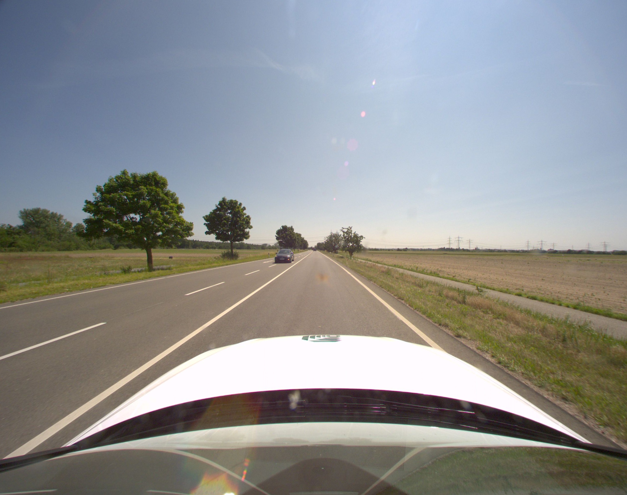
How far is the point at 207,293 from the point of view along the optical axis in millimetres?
8092

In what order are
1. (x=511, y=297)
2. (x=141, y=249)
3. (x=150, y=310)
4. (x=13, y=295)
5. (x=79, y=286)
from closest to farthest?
(x=150, y=310) → (x=13, y=295) → (x=79, y=286) → (x=511, y=297) → (x=141, y=249)

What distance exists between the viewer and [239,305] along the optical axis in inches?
249

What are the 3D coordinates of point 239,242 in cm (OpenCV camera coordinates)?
(-1064, -55, 3187)

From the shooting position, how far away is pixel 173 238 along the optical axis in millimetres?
17212

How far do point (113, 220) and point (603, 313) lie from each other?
26.1 metres

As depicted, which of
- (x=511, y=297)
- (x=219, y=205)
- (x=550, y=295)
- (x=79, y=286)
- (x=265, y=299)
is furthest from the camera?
(x=219, y=205)

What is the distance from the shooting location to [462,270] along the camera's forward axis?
29787 mm

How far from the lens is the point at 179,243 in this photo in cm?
1900

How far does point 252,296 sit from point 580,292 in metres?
20.3

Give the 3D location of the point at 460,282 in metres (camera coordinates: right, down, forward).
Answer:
(11.46, 2.87, 18.78)

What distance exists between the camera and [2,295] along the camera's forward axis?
8.03 m

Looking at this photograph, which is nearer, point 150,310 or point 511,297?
point 150,310

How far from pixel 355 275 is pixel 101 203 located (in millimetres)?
16474

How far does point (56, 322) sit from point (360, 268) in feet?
49.6

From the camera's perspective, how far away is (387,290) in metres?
8.33

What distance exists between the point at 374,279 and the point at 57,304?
1092 cm

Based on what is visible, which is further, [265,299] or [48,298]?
[48,298]

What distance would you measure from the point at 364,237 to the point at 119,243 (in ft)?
110

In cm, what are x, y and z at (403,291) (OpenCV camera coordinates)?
(299, 155, 816)

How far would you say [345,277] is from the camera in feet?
40.3

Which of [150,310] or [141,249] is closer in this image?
[150,310]

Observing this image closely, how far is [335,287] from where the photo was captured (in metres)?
9.15
